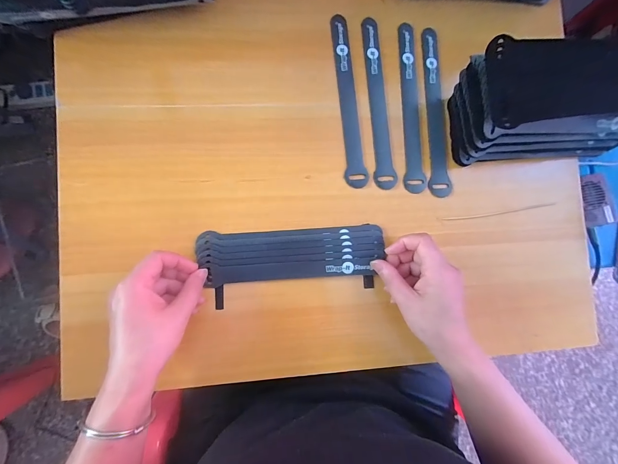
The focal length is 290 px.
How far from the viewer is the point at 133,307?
0.245m

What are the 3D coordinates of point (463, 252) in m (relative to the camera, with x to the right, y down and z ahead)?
(0.187, 0.025, 0.357)

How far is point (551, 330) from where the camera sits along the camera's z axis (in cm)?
35.1

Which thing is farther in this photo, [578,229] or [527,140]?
[578,229]

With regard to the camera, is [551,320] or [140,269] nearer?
[140,269]

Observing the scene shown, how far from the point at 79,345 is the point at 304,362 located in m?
0.232

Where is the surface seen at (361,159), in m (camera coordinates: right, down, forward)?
(0.061, -0.084, 0.341)

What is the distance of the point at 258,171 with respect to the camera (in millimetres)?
335

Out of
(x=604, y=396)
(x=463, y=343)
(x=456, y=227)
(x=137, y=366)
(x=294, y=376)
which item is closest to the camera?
(x=137, y=366)

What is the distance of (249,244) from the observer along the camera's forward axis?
0.319m

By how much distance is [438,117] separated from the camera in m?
0.360

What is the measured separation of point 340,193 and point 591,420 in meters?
1.357

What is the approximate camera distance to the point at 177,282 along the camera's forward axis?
0.301m

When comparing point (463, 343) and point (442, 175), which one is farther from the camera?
point (442, 175)

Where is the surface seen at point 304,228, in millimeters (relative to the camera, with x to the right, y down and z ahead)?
(-4, -4, 327)

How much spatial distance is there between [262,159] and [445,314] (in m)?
0.251

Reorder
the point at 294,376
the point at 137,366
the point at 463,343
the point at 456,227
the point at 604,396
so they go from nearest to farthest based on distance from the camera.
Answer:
the point at 137,366 < the point at 463,343 < the point at 294,376 < the point at 456,227 < the point at 604,396

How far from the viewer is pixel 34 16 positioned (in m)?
0.298

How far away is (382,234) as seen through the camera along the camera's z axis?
0.334 meters

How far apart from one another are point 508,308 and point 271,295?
11.30 inches

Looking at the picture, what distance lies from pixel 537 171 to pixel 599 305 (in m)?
1.053

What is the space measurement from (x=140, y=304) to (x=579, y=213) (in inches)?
19.96

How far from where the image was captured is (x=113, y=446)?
22.6 centimetres
